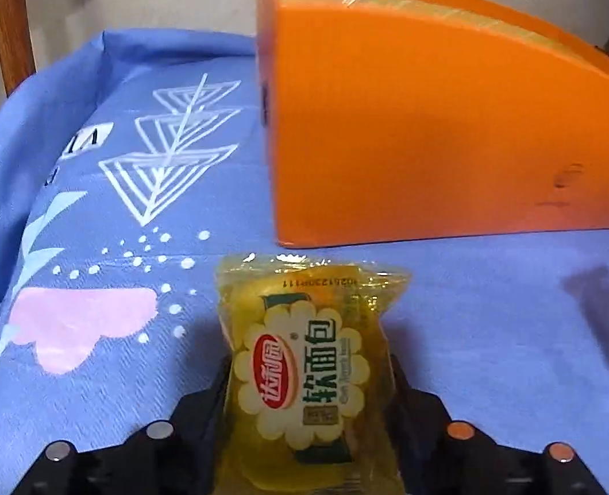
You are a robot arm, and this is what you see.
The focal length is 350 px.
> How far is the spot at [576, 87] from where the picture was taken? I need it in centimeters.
11.1 cm.
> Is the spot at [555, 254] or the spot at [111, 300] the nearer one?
The spot at [111, 300].
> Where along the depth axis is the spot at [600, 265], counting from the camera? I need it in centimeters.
18.2 cm.
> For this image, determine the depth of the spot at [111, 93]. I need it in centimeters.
31.1 cm.
